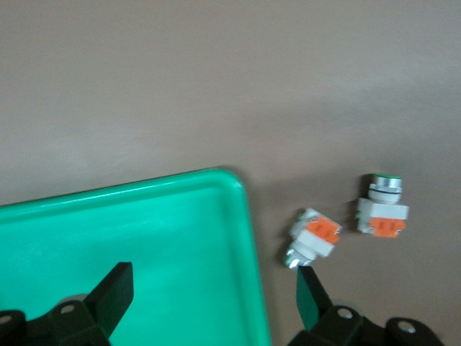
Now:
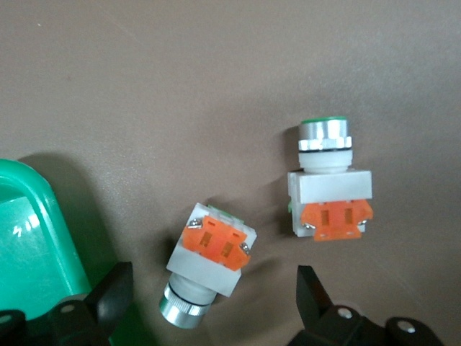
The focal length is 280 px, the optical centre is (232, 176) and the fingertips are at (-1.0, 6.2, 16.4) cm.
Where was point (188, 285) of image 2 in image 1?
[306, 249]
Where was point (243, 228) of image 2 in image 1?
[336, 224]
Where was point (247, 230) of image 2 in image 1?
[338, 225]
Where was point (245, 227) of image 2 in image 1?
[336, 223]
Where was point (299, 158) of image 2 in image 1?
[368, 192]
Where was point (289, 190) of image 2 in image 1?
[360, 207]
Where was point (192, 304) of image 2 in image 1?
[307, 259]
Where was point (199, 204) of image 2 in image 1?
[314, 208]
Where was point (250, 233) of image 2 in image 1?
[339, 227]
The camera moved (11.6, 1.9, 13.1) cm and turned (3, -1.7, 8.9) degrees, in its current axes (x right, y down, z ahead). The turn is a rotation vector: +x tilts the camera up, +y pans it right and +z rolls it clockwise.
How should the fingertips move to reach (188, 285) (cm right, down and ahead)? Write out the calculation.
Same point in image 1: (306, 249)
Lens distortion: small
Corrected for the turn = (306, 249) rotated by (-3, 1.7, -8.9) degrees = (328, 252)
Shift in x = 328 - 188 = 140 px
Pixels from centre = 328 - 232 = 96 px
Depth = (focal length * move right - pixels from centre * move ahead) / shift = (280 * 11.6 - 96 * 13.1) / 140 = (3248 - 1257.6) / 140 = 1990.4 / 140 = 14.2 cm
Right of the camera = (x - centre x) * depth / focal length = (188 - 232) * 14.2 / 280 = -2.2 cm
Down from the camera = (y - centre y) * depth / focal length = (285 - 176) * 14.2 / 280 = 5.5 cm
From the fingertips = (right, down, depth) - fingertips = (-2.2, 5.5, 14.2) - (-1.0, 6.2, 16.4) = (-1.2, -0.7, -2.2) cm
Would the fingertips close on that exact spot? yes
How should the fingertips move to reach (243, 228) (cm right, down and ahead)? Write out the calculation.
Same point in image 1: (336, 224)
Lens distortion: small
Corrected for the turn = (336, 224) rotated by (-3, 1.7, -8.9) degrees = (354, 222)
Shift in x = 354 - 243 = 111 px
Pixels from centre = 354 - 232 = 122 px
Depth = (focal length * move right - pixels from centre * move ahead) / shift = (280 * 11.6 - 122 * 13.1) / 111 = (3248 - 1598.2) / 111 = 1649.8 / 111 = 14.9 cm
Right of the camera = (x - centre x) * depth / focal length = (243 - 232) * 14.9 / 280 = 0.6 cm
Down from the camera = (y - centre y) * depth / focal length = (228 - 176) * 14.9 / 280 = 2.8 cm
From the fingertips = (right, down, depth) - fingertips = (0.6, 2.8, 14.9) - (-1.0, 6.2, 16.4) = (1.6, -3.4, -1.5) cm
Would the fingertips close on that exact spot? no
